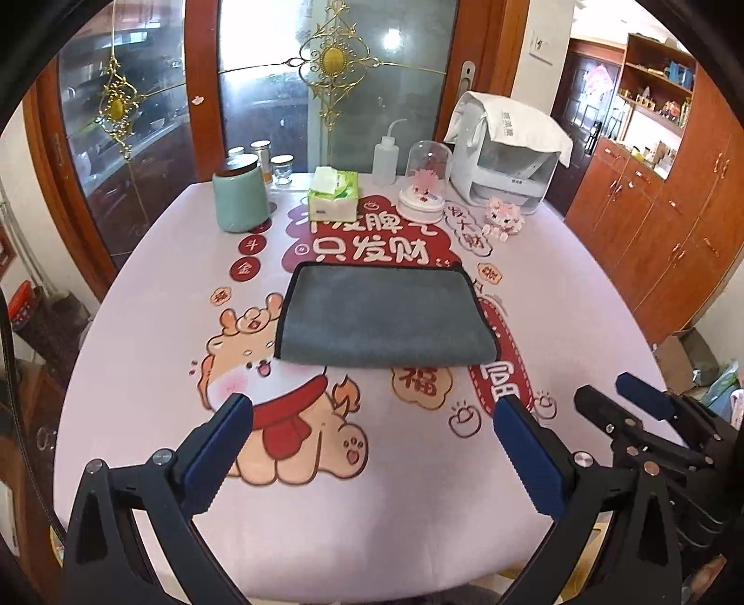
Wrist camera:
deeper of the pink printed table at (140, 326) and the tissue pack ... the tissue pack
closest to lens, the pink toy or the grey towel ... the grey towel
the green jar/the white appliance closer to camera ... the green jar
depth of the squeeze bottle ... 25 inches
